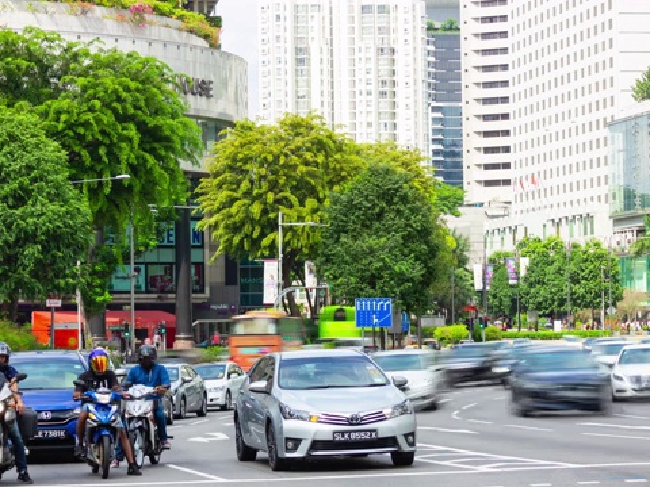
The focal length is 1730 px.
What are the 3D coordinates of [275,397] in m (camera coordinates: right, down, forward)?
(-0.60, 1.88, 21.13)

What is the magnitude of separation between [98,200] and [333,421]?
145 ft

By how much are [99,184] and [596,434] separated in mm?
38624

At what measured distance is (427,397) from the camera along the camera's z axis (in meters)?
40.1

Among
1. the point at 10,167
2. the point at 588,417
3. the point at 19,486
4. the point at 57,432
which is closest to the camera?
the point at 19,486

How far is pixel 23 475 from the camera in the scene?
19889 mm

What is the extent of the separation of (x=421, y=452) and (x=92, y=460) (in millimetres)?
5121

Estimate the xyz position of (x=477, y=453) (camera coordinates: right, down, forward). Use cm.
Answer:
(205, 284, 2332)

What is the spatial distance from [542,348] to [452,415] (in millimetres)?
2877

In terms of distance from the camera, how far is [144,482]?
65.4ft

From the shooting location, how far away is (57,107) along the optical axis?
63007 millimetres

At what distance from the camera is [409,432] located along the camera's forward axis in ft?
67.6

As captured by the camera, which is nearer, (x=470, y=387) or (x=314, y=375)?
(x=314, y=375)

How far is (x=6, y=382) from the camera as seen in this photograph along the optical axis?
19.3 meters

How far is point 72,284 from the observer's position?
200 ft

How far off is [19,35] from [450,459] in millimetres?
47212

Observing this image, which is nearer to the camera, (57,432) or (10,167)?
(57,432)

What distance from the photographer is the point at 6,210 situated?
196 feet

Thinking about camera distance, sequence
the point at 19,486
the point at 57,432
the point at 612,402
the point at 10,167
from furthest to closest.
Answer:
the point at 10,167, the point at 612,402, the point at 57,432, the point at 19,486

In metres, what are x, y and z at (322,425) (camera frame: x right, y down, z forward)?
(-0.02, 2.13, 20.27)

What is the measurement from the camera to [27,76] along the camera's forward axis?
217 ft

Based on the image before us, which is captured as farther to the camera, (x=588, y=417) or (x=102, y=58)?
(x=102, y=58)

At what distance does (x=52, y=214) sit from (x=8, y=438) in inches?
1563
